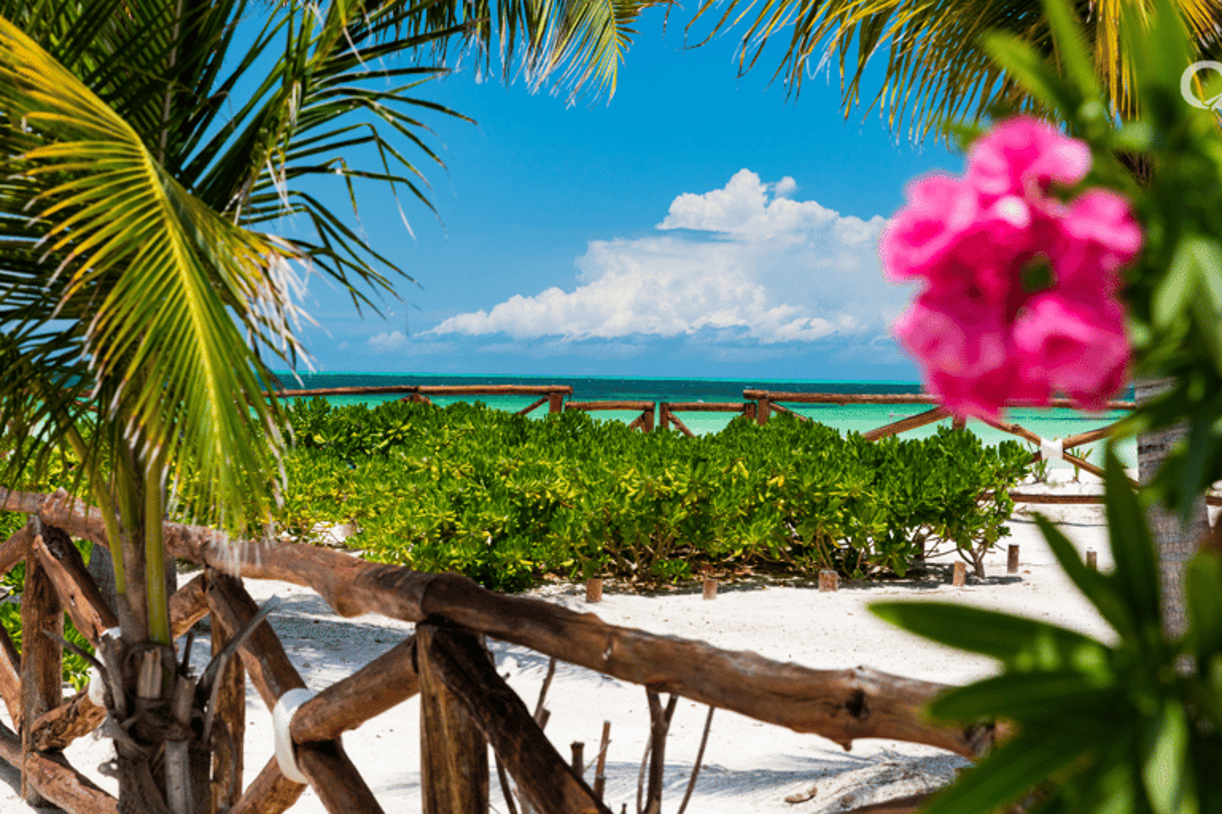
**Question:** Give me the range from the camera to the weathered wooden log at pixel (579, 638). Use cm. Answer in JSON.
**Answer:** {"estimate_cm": 244.8}

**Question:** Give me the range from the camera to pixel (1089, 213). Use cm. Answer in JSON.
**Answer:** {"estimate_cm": 125.0}

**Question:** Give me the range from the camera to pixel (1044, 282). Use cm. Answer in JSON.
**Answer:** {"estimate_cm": 126.1}

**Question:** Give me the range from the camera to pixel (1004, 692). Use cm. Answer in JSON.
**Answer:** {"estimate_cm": 125.5}

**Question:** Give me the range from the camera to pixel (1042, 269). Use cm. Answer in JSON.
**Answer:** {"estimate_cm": 126.1}

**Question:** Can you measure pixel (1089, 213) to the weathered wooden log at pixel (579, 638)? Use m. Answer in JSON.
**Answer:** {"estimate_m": 1.538}

